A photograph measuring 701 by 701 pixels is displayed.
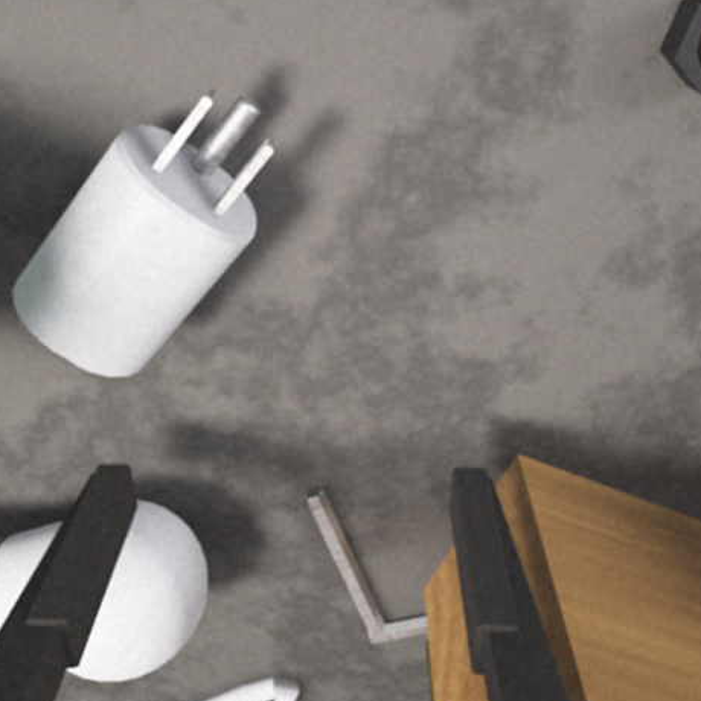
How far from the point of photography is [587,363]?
0.177 metres

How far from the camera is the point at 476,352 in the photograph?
0.175 metres

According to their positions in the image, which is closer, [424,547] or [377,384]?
[377,384]

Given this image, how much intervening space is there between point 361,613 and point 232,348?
0.090 meters

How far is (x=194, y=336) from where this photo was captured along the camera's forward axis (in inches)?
6.85

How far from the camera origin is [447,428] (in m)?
0.187

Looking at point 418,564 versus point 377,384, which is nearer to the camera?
point 377,384

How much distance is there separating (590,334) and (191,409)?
96 millimetres

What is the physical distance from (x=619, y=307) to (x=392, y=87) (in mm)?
71

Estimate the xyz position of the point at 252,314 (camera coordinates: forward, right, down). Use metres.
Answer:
(0.171, -0.022, -0.008)

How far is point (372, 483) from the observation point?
19.7cm

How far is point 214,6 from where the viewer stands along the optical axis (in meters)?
0.137

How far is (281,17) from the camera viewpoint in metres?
0.137

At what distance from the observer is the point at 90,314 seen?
137mm

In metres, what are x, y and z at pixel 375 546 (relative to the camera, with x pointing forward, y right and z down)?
(0.209, 0.007, 0.053)

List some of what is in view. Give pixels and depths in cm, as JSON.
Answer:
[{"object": "hex key", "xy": [355, 576], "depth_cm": 20.9}, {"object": "plug", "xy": [140, 243], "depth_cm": 13.0}, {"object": "block", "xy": [622, 619], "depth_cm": 15.6}, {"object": "bulb", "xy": [130, 614], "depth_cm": 16.8}]

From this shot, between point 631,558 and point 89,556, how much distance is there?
11.8 cm
